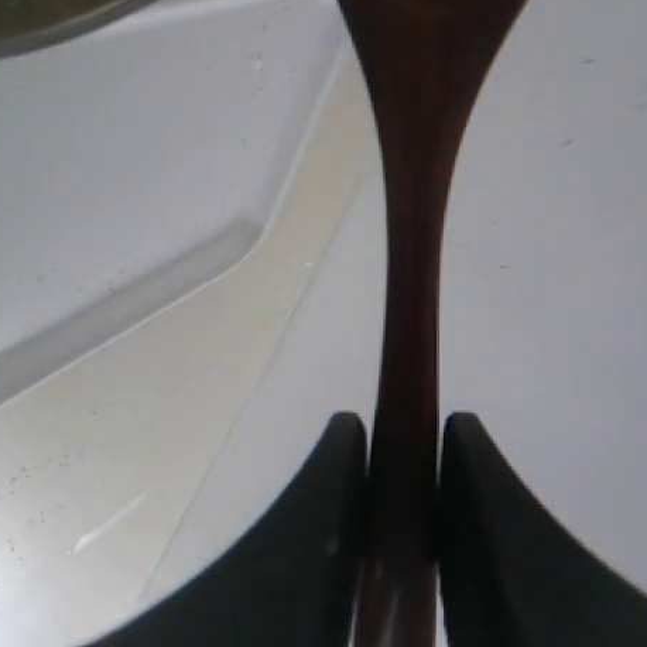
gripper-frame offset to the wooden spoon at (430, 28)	0 in right, 3 in up, 0 in forward
